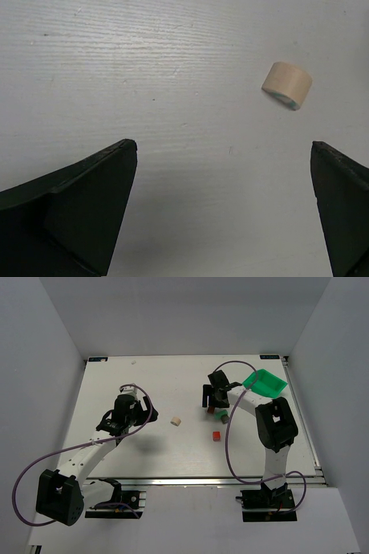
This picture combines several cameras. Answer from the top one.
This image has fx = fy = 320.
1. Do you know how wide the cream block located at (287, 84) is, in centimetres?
~4.1 centimetres
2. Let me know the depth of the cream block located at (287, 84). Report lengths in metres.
~0.284 metres
